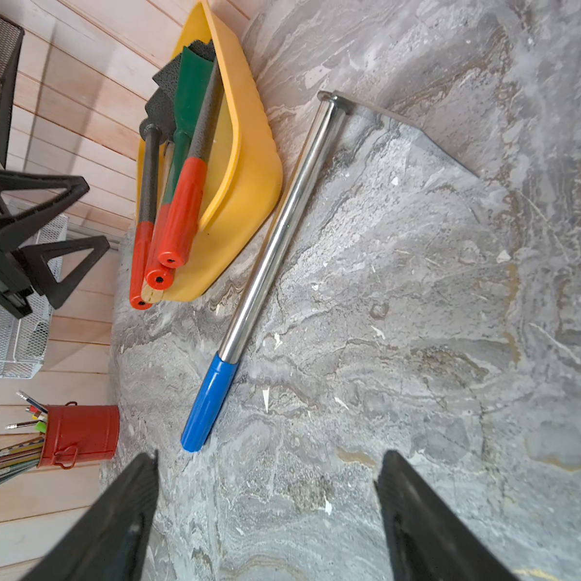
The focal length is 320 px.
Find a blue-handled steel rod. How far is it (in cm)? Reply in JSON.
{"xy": [337, 105], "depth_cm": 26.4}
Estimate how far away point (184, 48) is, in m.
0.456
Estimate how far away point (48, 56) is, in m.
0.545
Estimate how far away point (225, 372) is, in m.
0.332
